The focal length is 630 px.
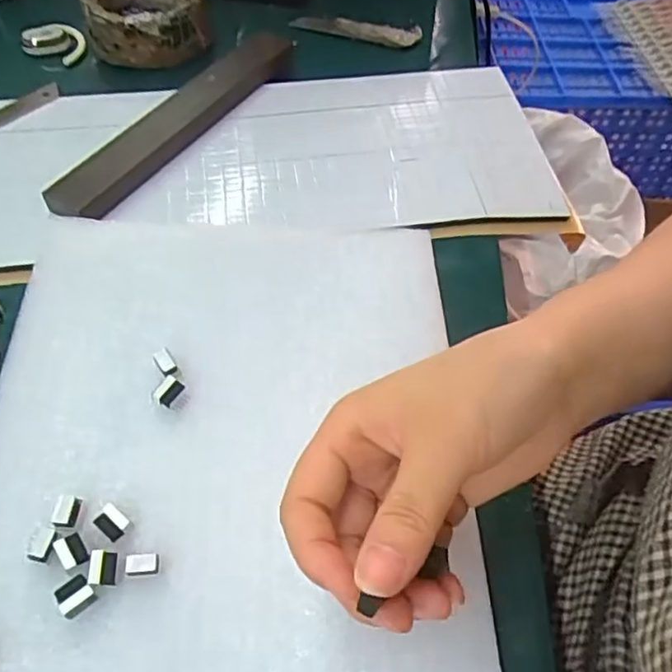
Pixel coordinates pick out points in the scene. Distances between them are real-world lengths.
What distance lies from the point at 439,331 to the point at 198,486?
0.460 ft

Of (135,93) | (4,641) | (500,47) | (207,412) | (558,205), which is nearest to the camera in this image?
(4,641)

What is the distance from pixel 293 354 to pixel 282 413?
0.031 meters

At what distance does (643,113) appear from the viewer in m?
0.998

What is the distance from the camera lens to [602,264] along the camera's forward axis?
0.762m

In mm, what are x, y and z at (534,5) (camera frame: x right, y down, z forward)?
(360, -599, 1127)

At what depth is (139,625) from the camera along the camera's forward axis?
0.237m

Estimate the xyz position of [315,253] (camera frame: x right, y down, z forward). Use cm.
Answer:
(-1.2, -4.6, 34.9)

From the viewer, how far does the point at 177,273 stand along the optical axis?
330mm

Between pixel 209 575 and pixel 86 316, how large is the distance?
0.141 metres

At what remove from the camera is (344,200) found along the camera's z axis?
1.247 feet

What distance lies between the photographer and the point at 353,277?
0.339m

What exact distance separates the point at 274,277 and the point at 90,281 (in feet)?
0.309

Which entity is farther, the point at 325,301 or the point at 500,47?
the point at 500,47

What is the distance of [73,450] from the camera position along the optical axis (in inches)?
10.72

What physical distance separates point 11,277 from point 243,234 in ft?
0.427

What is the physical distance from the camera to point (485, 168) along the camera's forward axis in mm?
399

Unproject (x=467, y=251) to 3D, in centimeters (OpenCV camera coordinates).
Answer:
(7.8, -5.0, 37.0)

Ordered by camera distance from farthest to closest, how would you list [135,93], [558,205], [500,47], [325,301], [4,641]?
[500,47], [135,93], [558,205], [325,301], [4,641]

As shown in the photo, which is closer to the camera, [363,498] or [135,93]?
[363,498]

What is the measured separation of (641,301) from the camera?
0.265 m

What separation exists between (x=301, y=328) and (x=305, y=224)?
3.14 inches

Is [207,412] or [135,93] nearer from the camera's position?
[207,412]
